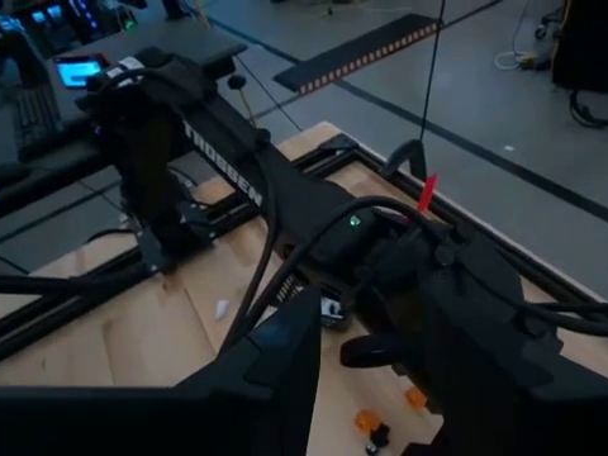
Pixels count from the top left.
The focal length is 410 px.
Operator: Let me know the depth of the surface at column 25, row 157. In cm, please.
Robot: Approx. 100 cm.
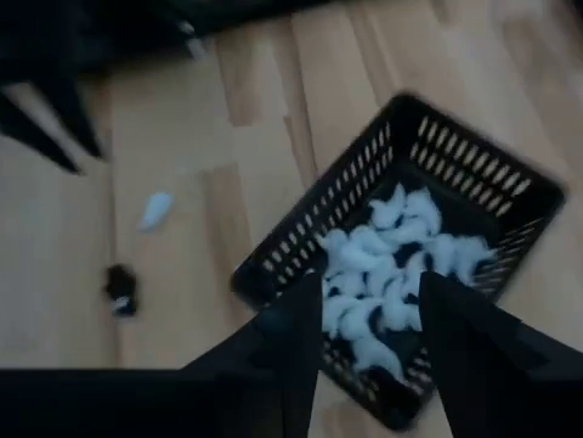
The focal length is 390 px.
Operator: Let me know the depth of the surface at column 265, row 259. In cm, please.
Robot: Approx. 22 cm.
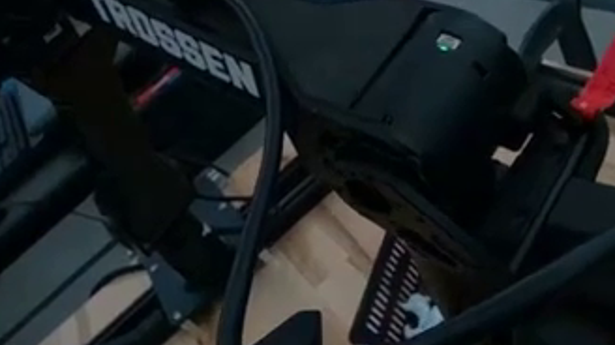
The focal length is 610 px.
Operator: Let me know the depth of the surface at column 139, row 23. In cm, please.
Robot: Approx. 27 cm.
